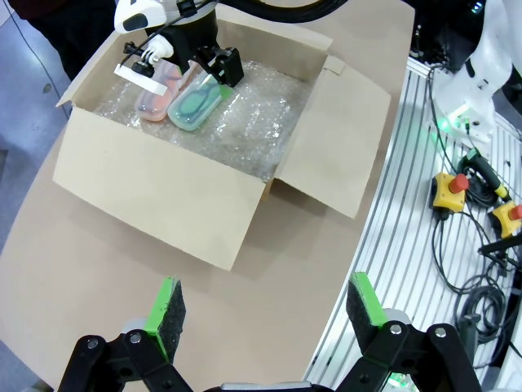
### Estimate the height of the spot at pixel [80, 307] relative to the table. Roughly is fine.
It's 0 centimetres up.

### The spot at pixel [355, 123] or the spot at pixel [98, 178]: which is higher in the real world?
It's the spot at pixel [355, 123].

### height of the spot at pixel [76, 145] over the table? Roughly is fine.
Its height is 7 centimetres.

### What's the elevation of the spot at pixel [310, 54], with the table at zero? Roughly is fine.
Its height is 8 centimetres.

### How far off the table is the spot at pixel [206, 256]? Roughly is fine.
It's 5 centimetres up.

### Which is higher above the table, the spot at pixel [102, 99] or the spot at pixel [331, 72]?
It's the spot at pixel [331, 72].

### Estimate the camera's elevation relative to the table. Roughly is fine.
The camera is at 45 centimetres.

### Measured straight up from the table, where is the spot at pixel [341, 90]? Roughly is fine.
It's 9 centimetres up.

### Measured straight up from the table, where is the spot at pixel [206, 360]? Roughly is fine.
Its height is 0 centimetres.

